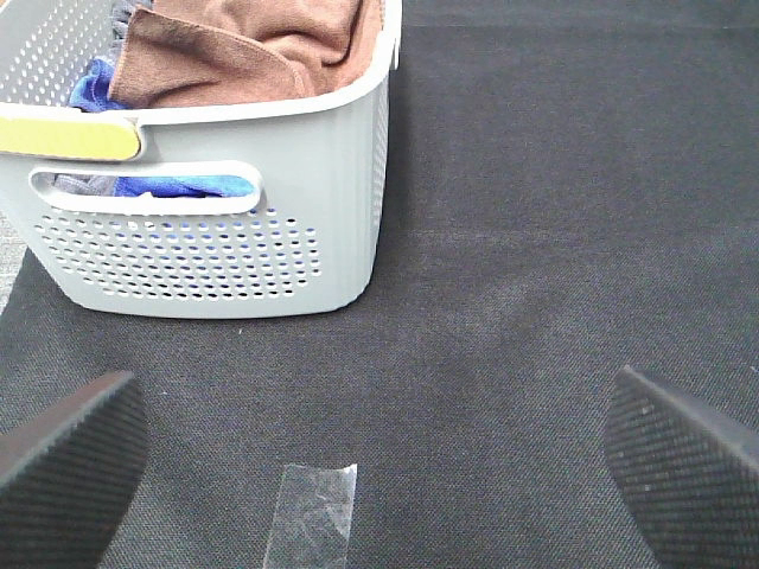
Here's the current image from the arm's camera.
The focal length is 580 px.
Depth estimate for the towel near <193, 52>, please.
=> Approx. 17.8 in
alignment move for the towel near <193, 52>?
=> Left: 5.3 in; up: 2.4 in
